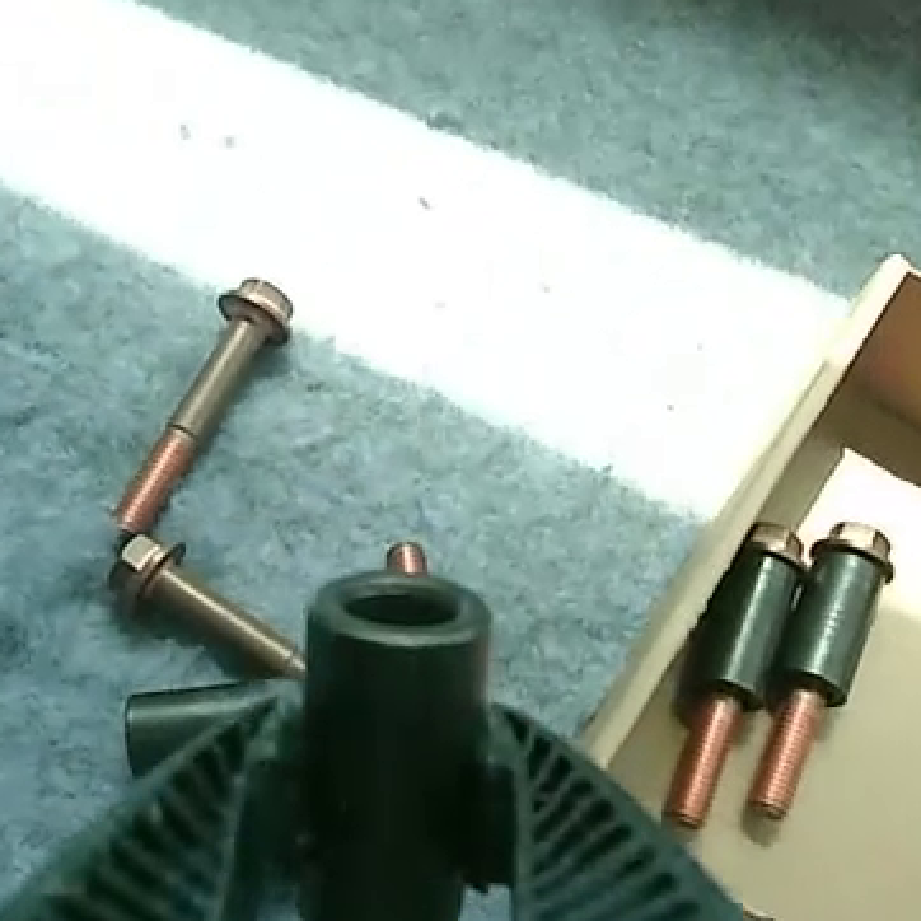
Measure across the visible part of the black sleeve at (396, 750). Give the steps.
Real size: about 1.8 cm
Edges: (305, 749), (481, 751)
Apparent size = sqrt((481 - 305)^2 + (751 - 749)^2) = 176 px
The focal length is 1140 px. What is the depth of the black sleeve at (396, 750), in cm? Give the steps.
Distance = focal length * real size / apparent size = 1140 * 1.8 / 176 = 11.7 cm
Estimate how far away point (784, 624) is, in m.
0.272
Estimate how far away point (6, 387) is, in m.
0.290
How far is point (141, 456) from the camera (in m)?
0.287
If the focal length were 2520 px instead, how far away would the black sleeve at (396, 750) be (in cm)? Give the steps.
Distance = focal length * real size / apparent size = 2520 * 1.8 / 176 = 25.8 cm
